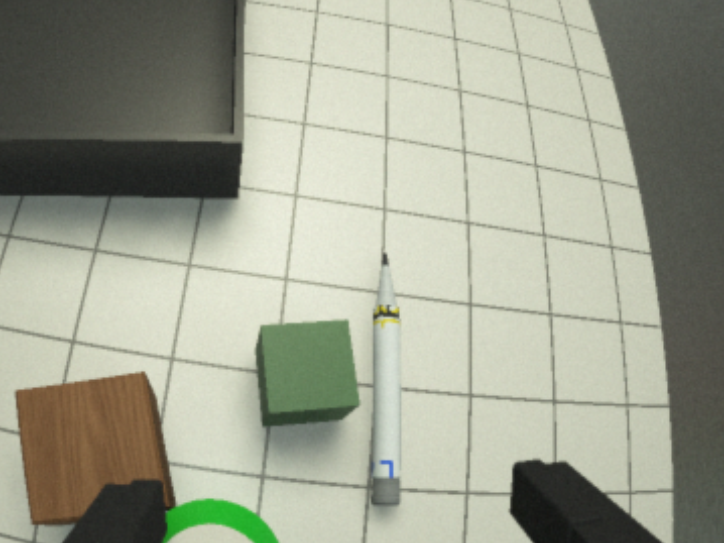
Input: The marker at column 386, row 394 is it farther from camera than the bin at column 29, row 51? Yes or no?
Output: no
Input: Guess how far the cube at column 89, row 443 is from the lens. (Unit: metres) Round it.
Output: roughly 0.20 m
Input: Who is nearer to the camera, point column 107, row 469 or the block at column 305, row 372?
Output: point column 107, row 469
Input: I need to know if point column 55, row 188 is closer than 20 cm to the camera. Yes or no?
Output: no
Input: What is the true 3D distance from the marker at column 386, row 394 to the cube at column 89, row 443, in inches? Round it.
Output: roughly 5 in
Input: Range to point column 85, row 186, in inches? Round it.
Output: roughly 11 in
